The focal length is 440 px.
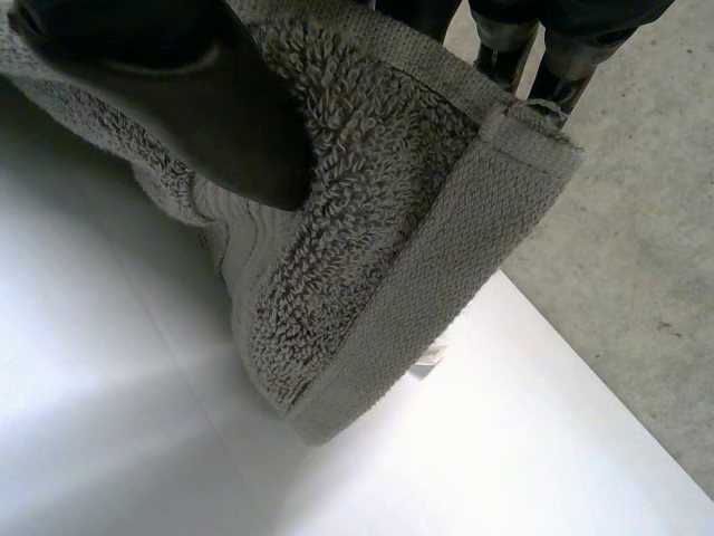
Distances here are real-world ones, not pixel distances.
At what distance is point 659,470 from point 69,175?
64.4cm

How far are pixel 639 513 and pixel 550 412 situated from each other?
111 mm

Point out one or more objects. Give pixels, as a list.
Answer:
- towel [369, 257]
- small white label [427, 360]

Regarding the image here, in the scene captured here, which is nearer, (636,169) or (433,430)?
(433,430)

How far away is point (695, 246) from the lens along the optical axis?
1.735ft

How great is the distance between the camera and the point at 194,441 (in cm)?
19.4

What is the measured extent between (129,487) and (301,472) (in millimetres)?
77

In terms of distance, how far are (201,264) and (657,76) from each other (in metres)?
0.585

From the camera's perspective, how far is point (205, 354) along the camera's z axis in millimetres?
227

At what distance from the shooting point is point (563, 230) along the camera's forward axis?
61.1 centimetres

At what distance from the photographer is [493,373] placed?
0.413 meters

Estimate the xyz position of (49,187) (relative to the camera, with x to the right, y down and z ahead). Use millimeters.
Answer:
(-167, -42, 239)

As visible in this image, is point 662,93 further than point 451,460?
Yes

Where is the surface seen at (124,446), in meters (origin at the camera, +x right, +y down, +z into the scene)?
(-0.094, 0.075, 0.179)

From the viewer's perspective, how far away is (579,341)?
61.3cm

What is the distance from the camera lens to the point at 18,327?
18.5cm

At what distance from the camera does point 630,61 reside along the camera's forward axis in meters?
0.548

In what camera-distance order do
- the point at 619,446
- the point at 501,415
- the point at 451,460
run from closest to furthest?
1. the point at 451,460
2. the point at 501,415
3. the point at 619,446
